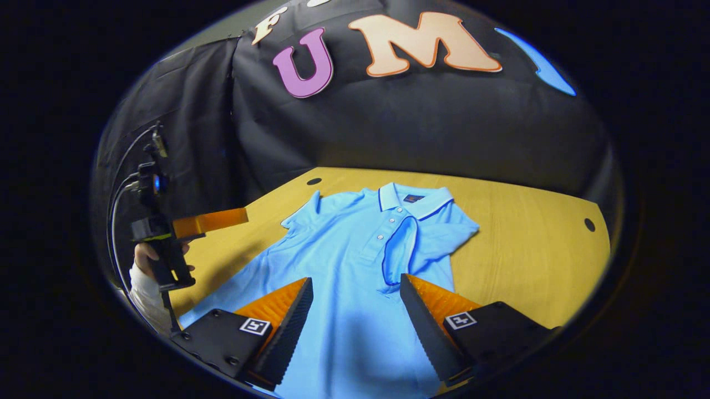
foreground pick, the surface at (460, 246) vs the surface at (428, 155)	surface at (460, 246)
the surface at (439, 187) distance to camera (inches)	15.7
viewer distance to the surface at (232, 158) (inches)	28.8
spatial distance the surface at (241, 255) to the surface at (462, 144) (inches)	23.2
